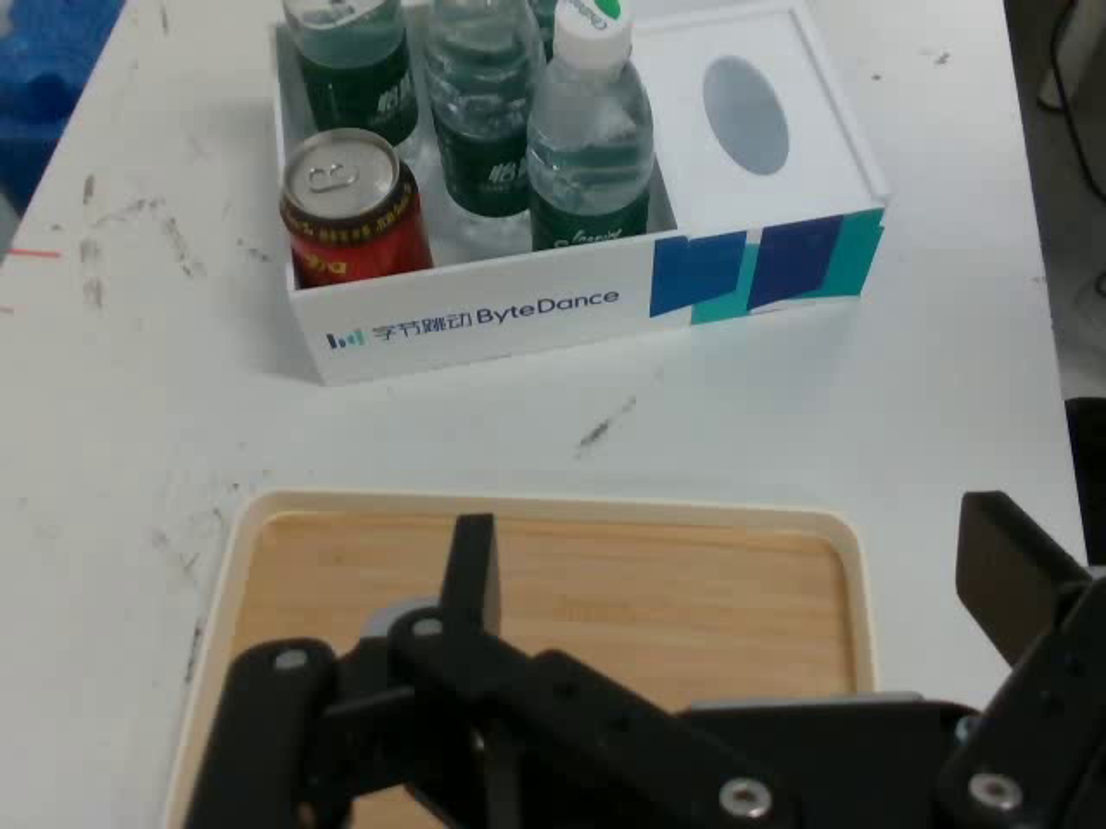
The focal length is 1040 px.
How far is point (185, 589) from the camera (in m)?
0.504
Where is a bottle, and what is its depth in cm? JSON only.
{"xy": [590, 163], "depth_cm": 46.7}
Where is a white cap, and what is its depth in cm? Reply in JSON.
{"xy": [593, 30], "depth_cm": 41.9}
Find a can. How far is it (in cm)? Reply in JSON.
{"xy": [351, 208], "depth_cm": 47.0}
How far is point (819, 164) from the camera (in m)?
0.532
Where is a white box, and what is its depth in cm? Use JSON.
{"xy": [762, 240], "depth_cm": 52.0}
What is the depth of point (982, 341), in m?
0.564
